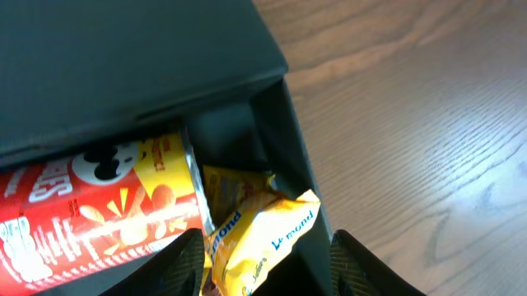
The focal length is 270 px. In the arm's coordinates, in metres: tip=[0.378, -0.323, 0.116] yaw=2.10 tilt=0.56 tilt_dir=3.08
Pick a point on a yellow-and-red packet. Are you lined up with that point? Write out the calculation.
Yellow-and-red packet: pixel (248, 246)
Going straight down, the gripper lands at: (229, 207)
Error right in the image ≈ 0.007 m
Error up in the image ≈ -0.017 m
Image right, in the arm's axes = (cos(yaw), sin(yaw)) = (cos(2.10), sin(2.10)) = (-0.505, 0.863)
Image up, in the arm's axes = (-sin(yaw), cos(yaw)) = (-0.863, -0.505)
Move = error right × image right + error up × image up = 0.007 × (-0.505, 0.863) + (-0.017) × (-0.863, -0.505) = (0.011, 0.015) m
New position = tip + move = (0.378, -0.323) + (0.011, 0.015) = (0.389, -0.308) m
Length of the move = √(0.011² + 0.015²) = 0.019 m
Lined up (within 0.02 m)? 0.019 < 0.02, so yes
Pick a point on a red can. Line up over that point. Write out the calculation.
Red can: pixel (100, 205)
Going straight down, the gripper lands at: (229, 207)
Error right in the image ≈ -0.063 m
Error up in the image ≈ 0.005 m
Image right, in the arm's axes = (cos(yaw), sin(yaw)) = (cos(2.10), sin(2.10)) = (-0.505, 0.863)
Image up, in the arm's axes = (-sin(yaw), cos(yaw)) = (-0.863, -0.505)
Move = error right × image right + error up × image up = -0.063 × (-0.505, 0.863) + 0.005 × (-0.863, -0.505) = (0.028, -0.057) m
New position = tip + move = (0.378, -0.323) + (0.028, -0.057) = (0.406, -0.380) m
Length of the move = √(0.028² + (-0.057)²) = 0.064 m
Lined up before moving (within 0.02 m)? 0.064 ≥ 0.02, so no
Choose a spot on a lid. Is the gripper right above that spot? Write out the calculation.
Lid: pixel (107, 61)
Going straight down, the gripper lands at: (229, 207)
Error right in the image ≈ -0.060 m
Error up in the image ≈ 0.073 m
Image right, in the arm's axes = (cos(yaw), sin(yaw)) = (cos(2.10), sin(2.10)) = (-0.505, 0.863)
Image up, in the arm's axes = (-sin(yaw), cos(yaw)) = (-0.863, -0.505)
Move = error right × image right + error up × image up = -0.060 × (-0.505, 0.863) + 0.073 × (-0.863, -0.505) = (-0.033, -0.089) m
New position = tip + move = (0.378, -0.323) + (-0.033, -0.089) = (0.345, -0.412) m
Length of the move = √((-0.033)² + (-0.089)²) = 0.095 m
Lined up (within 0.02 m)? 0.095 ≥ 0.02, so no
